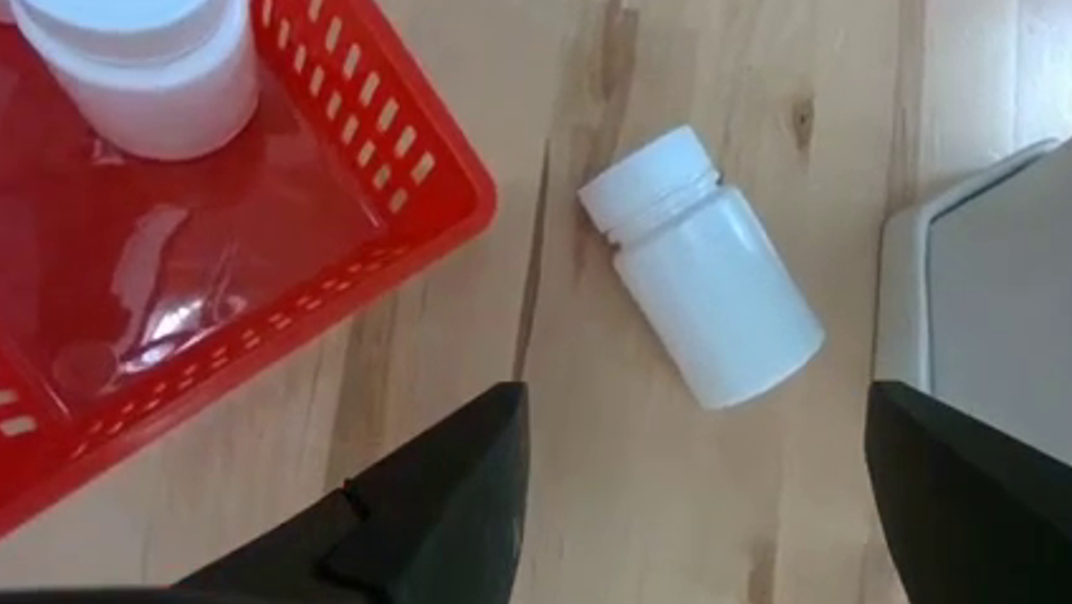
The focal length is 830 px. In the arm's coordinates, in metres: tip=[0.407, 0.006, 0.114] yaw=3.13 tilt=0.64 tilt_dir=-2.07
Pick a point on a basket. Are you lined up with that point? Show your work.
Basket: at (168, 269)
Where the gripper would land if lowered straight down: (530, 436)
Gap right in the picture ≈ -0.090 m
Gap up in the picture ≈ 0.039 m
Picture right, in the arm's axes = (cos(yaw), sin(yaw)) = (cos(3.13), sin(3.13)) = (-1.000, 0.012)
Picture up, in the arm's axes = (-sin(yaw), cos(yaw)) = (-0.012, -1.000)
Move = gap right · picture right + gap up · picture up = -0.090 · (-1.000, 0.012) + 0.039 · (-0.012, -1.000) = (0.090, -0.040) m
Goal = tip + move = (0.407, 0.006) + (0.090, -0.040) = (0.497, -0.034) m
Length of the move = √(0.090² + (-0.040)²) = 0.098 m
Lined up (within 0.02 m)? 0.098 ≥ 0.02, so no
